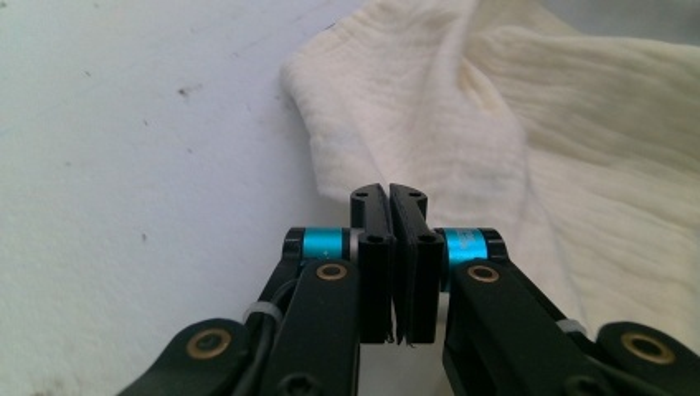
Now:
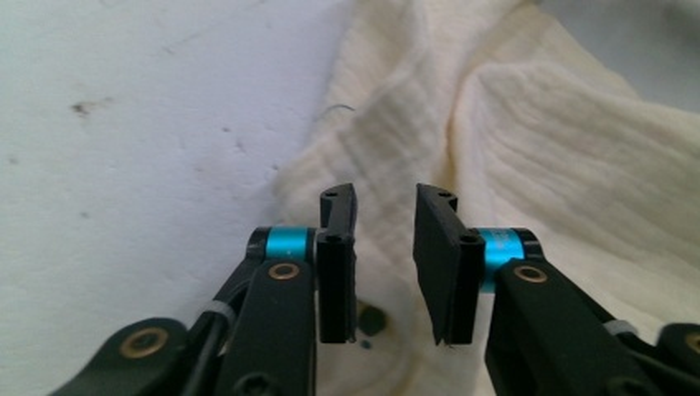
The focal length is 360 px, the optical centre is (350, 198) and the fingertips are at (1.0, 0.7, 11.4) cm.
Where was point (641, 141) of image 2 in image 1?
[581, 64]
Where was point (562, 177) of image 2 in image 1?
[530, 104]
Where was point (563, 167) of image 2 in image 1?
[529, 97]
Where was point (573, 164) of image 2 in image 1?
[536, 93]
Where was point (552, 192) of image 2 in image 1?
[523, 117]
